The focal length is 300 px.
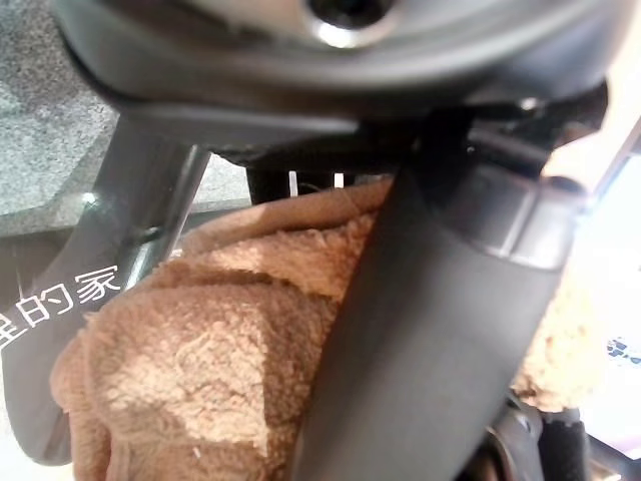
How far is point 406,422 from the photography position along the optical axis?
69 millimetres

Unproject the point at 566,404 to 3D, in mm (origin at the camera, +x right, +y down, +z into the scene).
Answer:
(62, 41, 82)

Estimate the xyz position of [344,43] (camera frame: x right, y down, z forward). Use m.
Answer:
(0.002, -0.031, 0.046)

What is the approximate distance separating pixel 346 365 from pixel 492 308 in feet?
0.12

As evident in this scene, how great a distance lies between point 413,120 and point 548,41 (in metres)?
0.02

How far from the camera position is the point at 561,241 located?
60mm

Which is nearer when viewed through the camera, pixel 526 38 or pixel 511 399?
pixel 526 38

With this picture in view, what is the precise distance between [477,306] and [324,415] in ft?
0.15

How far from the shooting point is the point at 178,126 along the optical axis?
63 millimetres

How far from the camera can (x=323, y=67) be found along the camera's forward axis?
49 millimetres

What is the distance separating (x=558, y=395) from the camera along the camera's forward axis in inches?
3.15

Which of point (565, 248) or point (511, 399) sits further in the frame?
point (511, 399)

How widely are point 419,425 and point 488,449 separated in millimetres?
26

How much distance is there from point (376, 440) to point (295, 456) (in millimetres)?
25

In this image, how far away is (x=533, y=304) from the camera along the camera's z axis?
61mm

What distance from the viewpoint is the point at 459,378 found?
0.07m

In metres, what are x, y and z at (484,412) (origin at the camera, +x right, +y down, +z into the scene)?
(0.033, 0.035, 0.067)

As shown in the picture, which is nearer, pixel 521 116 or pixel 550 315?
pixel 521 116

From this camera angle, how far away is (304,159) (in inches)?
2.94

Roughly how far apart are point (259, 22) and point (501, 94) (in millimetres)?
41

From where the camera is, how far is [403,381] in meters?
0.07
